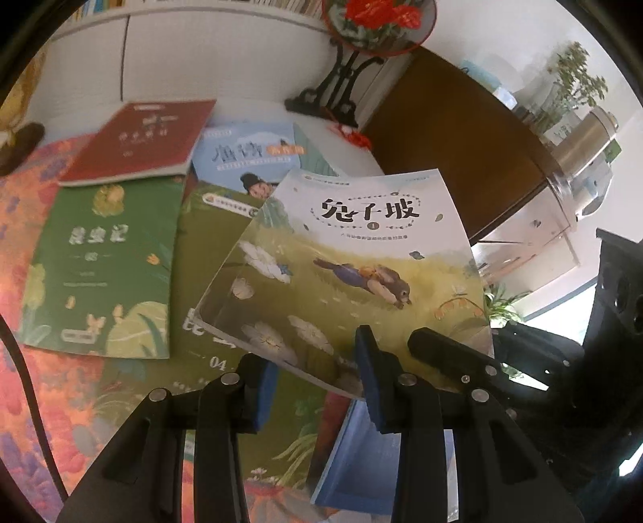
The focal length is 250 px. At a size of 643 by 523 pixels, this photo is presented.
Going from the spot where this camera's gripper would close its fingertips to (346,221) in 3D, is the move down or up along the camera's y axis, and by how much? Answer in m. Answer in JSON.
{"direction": "up", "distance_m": 0.071}

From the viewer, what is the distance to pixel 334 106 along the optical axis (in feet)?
1.365

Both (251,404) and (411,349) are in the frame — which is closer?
(251,404)

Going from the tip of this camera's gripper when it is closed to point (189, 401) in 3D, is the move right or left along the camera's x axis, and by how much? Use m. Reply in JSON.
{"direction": "left", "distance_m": 0.044}

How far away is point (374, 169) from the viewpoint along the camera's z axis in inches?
15.60

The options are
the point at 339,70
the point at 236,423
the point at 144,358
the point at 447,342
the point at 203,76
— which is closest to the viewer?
the point at 236,423

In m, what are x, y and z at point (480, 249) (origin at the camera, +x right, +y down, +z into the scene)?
(0.283, -0.032, 0.364)

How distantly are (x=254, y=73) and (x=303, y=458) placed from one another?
20.56 inches

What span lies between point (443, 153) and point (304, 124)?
0.243m

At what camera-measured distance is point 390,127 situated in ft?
1.411

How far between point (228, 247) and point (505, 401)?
20.6cm

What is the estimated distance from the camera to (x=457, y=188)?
321 mm

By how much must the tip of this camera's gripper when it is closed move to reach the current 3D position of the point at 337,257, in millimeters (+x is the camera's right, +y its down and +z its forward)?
(13, -42, 36)

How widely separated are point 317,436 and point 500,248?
0.495 m

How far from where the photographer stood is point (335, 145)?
382 millimetres

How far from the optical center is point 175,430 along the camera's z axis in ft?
0.193

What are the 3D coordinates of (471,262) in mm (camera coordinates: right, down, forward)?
(109, -4, 152)

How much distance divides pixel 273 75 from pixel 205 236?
35.5cm

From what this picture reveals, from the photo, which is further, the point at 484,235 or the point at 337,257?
the point at 484,235

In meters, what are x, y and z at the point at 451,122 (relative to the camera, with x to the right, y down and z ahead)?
(0.212, -0.232, 0.304)

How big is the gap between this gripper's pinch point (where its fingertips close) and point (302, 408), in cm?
7.0

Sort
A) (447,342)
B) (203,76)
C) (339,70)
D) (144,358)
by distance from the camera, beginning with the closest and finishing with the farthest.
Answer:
(447,342) → (144,358) → (203,76) → (339,70)

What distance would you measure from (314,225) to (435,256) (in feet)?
0.301

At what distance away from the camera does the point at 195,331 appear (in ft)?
0.503

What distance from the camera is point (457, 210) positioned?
0.327 metres

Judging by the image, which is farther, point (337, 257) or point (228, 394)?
point (337, 257)

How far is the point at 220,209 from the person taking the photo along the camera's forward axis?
0.200 m
